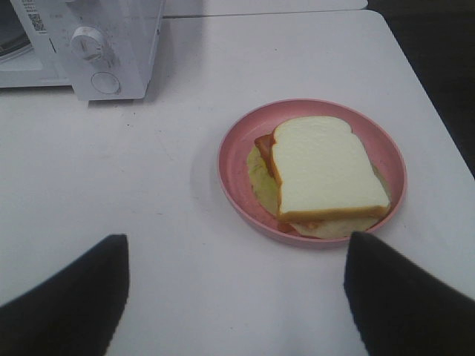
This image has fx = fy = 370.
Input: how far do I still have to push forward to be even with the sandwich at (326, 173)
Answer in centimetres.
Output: 25.4 cm
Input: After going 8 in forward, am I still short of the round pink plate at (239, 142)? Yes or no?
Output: Yes
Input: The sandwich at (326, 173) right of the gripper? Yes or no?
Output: Yes
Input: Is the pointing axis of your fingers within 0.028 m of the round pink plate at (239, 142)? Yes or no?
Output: No
